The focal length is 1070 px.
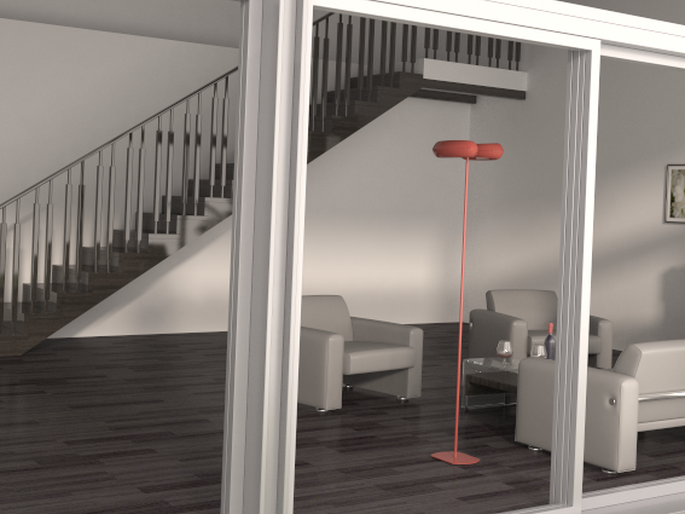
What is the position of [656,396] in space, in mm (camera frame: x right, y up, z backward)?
(1757, -776, -5976)

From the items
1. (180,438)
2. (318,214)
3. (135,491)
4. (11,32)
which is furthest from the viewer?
(318,214)

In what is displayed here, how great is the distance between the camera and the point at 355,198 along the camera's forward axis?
482 inches

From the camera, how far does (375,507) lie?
5091 millimetres

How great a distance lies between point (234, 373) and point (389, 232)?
28.3 ft

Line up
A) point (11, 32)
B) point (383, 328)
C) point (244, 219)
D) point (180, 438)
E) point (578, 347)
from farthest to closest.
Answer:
point (11, 32) > point (383, 328) > point (180, 438) > point (578, 347) > point (244, 219)

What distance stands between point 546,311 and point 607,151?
8.70 ft

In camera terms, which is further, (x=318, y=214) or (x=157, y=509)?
(x=318, y=214)

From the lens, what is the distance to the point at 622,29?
4.90m

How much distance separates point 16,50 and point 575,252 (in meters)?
6.88

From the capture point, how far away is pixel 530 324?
926cm

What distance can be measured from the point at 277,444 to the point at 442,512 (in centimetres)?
133

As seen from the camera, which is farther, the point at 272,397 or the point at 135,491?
the point at 135,491

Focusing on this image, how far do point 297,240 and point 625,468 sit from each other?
277 cm

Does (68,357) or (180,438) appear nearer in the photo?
(180,438)

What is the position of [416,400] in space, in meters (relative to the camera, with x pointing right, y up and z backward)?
(0.54, -1.04, -7.84)

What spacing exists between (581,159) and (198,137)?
5.77 m

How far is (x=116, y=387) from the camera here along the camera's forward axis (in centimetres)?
795

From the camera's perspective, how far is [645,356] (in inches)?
230

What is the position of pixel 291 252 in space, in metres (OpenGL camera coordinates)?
(-0.19, 0.02, -3.98)

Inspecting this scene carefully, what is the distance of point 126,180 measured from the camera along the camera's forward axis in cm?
973

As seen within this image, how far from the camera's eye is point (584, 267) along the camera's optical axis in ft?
16.0

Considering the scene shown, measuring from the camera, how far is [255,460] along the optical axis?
3.99 metres
